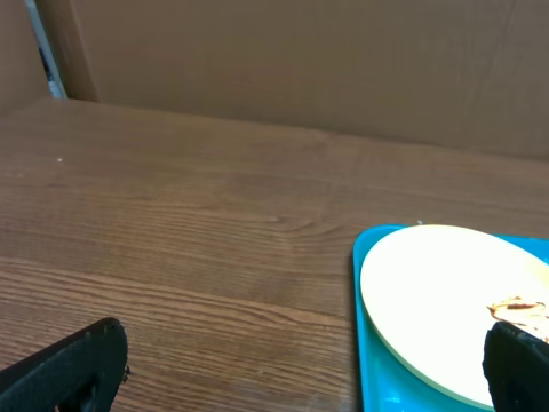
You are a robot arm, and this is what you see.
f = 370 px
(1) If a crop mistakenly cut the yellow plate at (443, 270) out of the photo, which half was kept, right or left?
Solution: left
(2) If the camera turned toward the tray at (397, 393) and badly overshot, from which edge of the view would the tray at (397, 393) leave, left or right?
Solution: left
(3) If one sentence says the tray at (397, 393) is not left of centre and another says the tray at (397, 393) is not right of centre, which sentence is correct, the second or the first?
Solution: the first
